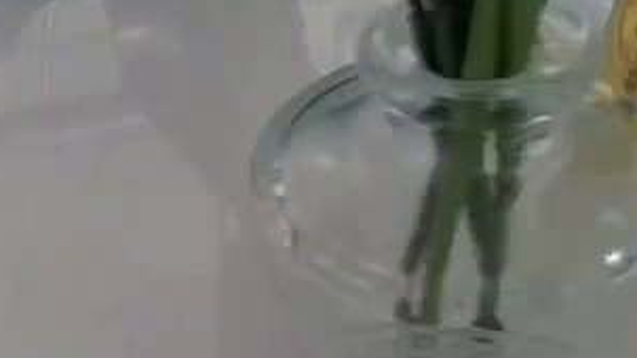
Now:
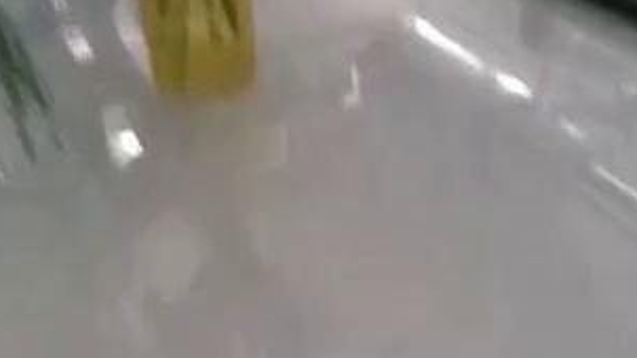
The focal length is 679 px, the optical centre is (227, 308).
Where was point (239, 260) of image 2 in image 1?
out of view
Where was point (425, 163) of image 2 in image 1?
out of view
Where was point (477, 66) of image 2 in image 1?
out of view
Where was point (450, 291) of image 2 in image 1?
out of view
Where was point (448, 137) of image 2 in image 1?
out of view
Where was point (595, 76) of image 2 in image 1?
out of view
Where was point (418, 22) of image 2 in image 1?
out of view
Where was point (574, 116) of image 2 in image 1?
out of view
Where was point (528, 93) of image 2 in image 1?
out of view
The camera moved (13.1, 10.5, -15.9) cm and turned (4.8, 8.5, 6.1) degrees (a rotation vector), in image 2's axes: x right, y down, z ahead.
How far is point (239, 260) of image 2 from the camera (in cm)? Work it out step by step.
In image 1: out of view, so can't triangulate
Depth ≈ 26.6 cm
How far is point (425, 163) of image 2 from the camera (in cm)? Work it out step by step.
In image 1: out of view, so can't triangulate
Depth ≈ 30.5 cm
